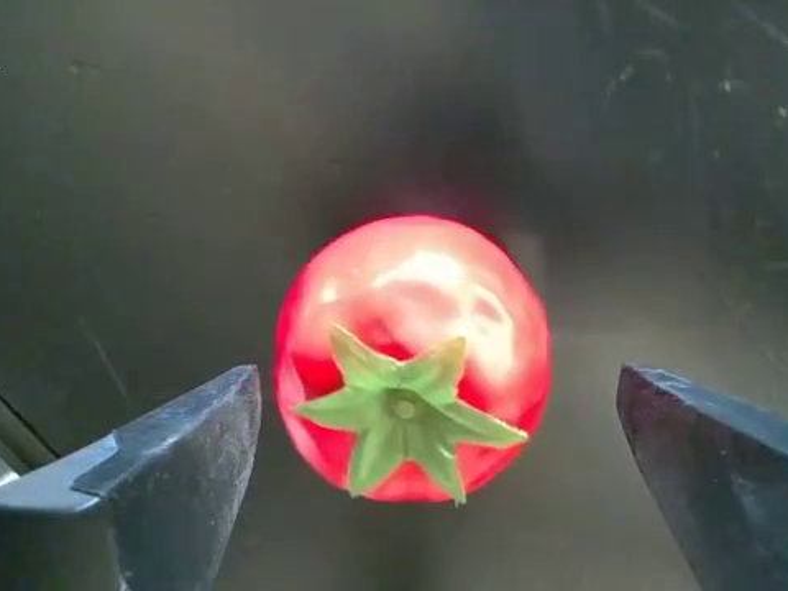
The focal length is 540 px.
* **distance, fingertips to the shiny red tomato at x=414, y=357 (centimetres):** 1
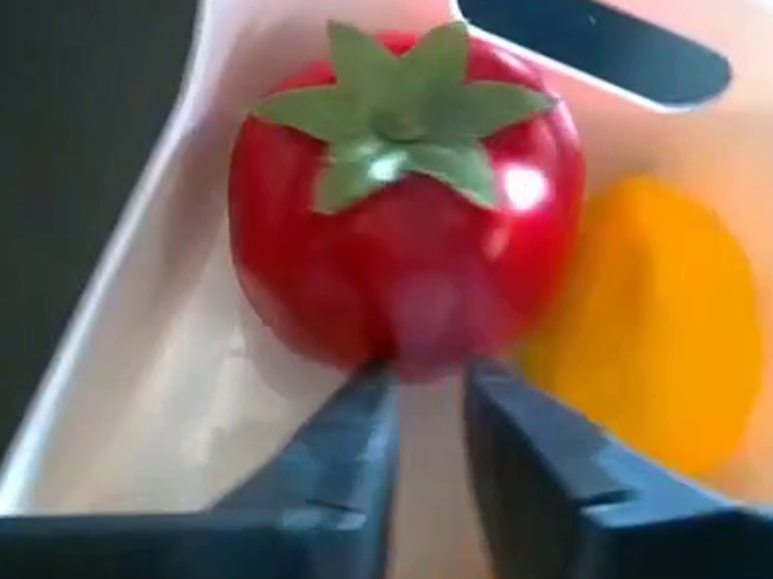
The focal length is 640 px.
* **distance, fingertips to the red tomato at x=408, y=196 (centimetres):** 3
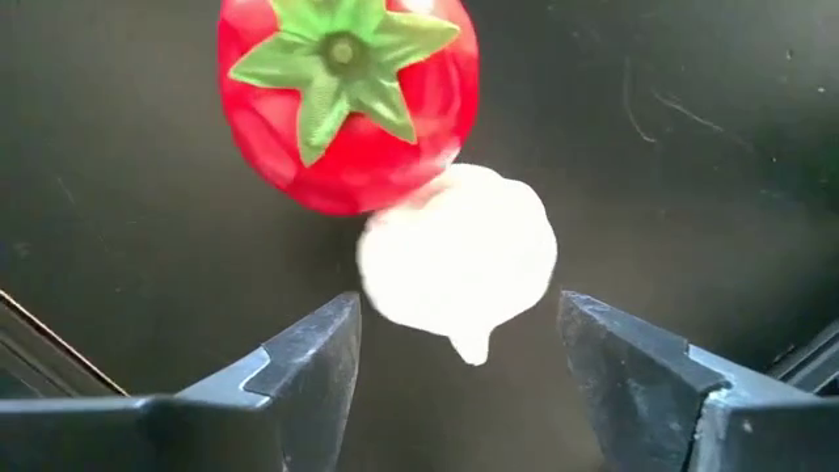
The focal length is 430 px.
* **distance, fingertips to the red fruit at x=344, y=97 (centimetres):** 6
